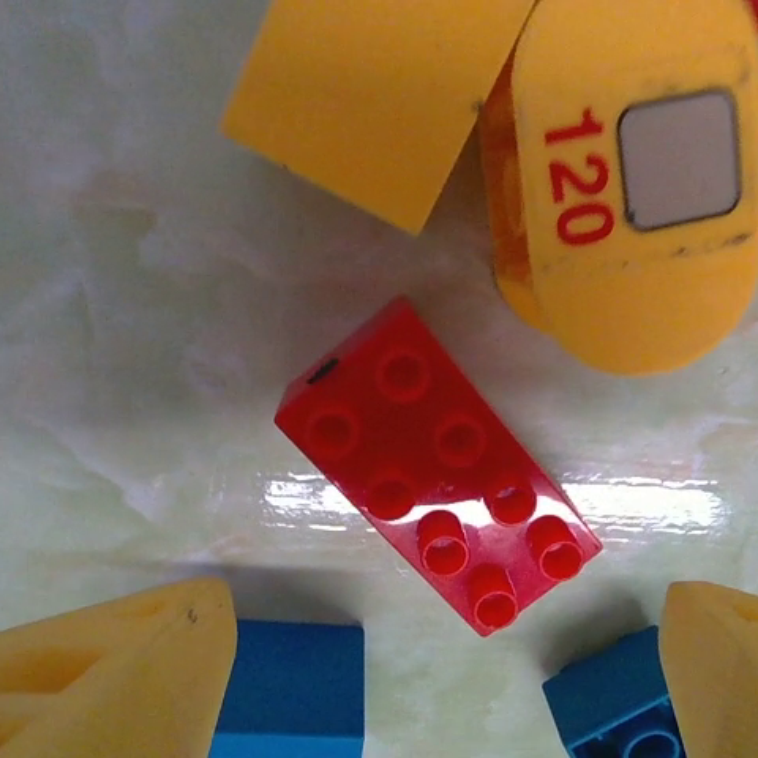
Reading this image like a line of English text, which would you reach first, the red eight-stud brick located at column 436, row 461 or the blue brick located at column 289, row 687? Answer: the blue brick
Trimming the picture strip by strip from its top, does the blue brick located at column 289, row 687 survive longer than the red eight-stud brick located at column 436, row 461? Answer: yes
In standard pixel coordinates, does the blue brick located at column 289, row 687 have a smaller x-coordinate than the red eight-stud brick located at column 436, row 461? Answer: yes
